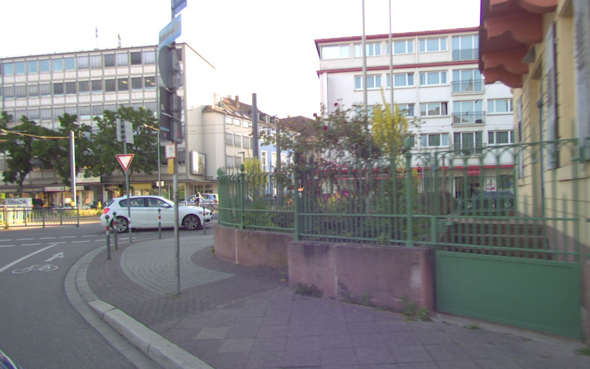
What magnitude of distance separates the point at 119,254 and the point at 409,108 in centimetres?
768

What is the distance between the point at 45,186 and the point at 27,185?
15.6 ft

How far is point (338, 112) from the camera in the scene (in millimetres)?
5941

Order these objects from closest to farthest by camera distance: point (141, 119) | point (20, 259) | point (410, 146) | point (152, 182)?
point (410, 146), point (20, 259), point (141, 119), point (152, 182)

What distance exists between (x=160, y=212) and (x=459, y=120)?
1124 inches

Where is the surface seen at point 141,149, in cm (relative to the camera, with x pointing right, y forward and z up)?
(-1629, 3982, 366)

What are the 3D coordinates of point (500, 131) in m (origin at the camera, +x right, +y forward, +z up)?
(1.97, 3.43, 0.49)

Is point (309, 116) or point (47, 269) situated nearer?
point (309, 116)

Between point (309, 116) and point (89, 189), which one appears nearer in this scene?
point (309, 116)

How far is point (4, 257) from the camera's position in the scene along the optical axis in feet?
30.1

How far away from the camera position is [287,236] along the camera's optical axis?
593 centimetres

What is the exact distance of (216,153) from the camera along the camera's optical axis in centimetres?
4975

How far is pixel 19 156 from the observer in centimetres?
4169

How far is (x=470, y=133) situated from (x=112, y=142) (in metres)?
42.3

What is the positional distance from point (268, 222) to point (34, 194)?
177ft

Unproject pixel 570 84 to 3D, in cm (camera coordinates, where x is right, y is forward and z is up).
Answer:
(376, 486, 133)

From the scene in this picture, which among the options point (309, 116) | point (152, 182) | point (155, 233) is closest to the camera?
point (309, 116)

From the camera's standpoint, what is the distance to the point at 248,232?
21.8 ft

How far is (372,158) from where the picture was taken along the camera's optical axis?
5.18 meters

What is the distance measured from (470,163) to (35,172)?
57.8 m

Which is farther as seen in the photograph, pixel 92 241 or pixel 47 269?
pixel 92 241

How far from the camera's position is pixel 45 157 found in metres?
45.8

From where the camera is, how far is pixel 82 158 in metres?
40.4
